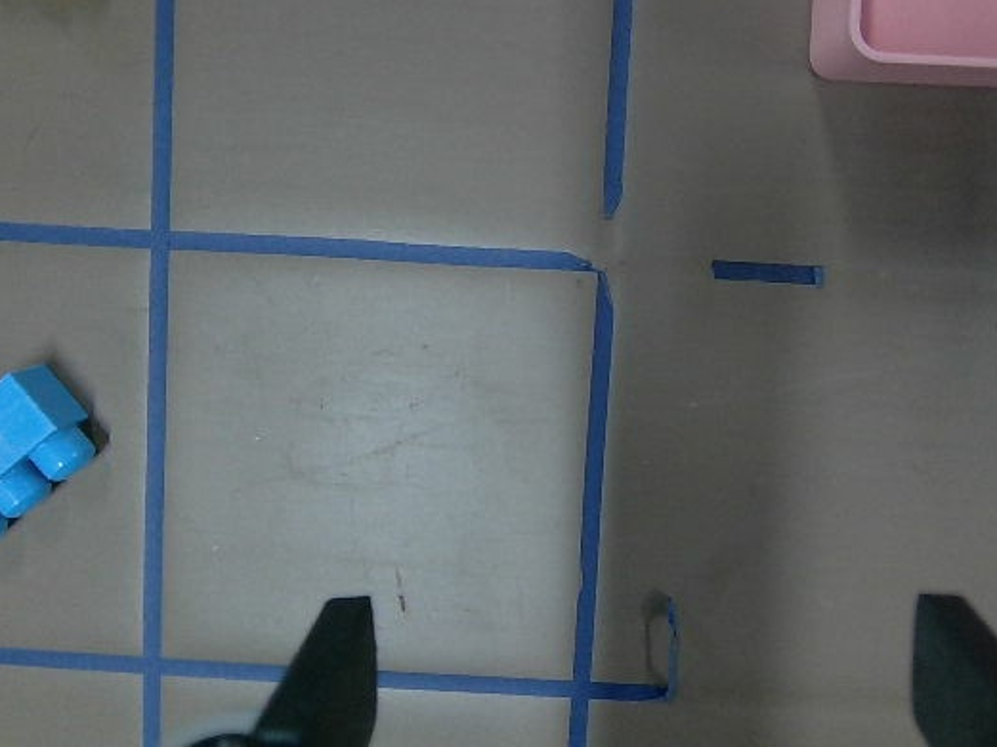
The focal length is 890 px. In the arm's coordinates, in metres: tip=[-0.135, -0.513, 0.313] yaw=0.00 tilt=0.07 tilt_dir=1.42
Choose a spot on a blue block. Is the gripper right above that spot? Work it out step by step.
Blue block: pixel (14, 453)
Where the gripper would land: (603, 375)
Error right in the picture ≈ -0.303 m
Error up in the picture ≈ -0.032 m
Picture right, in the arm's axes = (cos(yaw), sin(yaw)) = (cos(0.00), sin(0.00)) = (1.000, 0.000)
Picture up, in the arm's axes = (-sin(yaw), cos(yaw)) = (0.000, 1.000)
Move = error right × picture right + error up × picture up = -0.303 × (1.000, 0.000) + (-0.032) × (0.000, 1.000) = (-0.303, -0.032) m
Target = tip + move = (-0.135, -0.513) + (-0.303, -0.032) = (-0.438, -0.545) m
Distance to move = √((-0.303)² + (-0.032)²) = 0.305 m
Lined up (within 0.02 m)? 0.305 ≥ 0.02, so no
